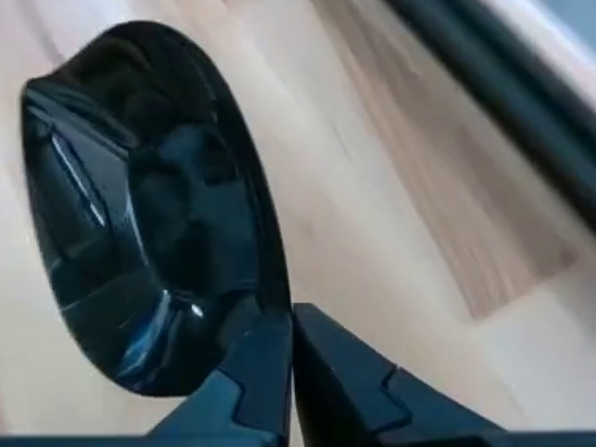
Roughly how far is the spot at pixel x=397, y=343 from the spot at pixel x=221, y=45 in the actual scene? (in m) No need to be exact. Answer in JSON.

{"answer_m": 0.15}

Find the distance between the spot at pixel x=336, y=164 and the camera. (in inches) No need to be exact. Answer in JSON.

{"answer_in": 8}

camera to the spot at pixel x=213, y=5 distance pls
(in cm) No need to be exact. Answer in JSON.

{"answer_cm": 24}

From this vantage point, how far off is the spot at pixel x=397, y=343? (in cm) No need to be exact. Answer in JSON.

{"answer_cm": 18}

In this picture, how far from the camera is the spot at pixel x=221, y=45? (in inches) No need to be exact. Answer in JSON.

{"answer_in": 9}

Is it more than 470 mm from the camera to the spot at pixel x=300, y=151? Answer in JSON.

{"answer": false}

